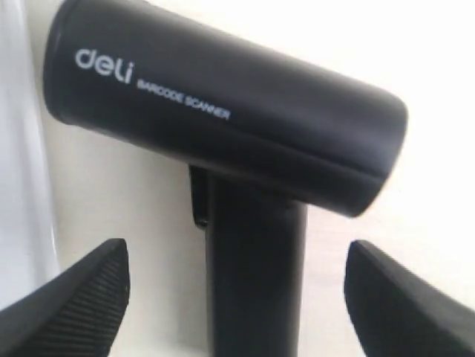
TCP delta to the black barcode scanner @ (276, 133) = Right 9 mm, up 48 mm and back 9 mm.
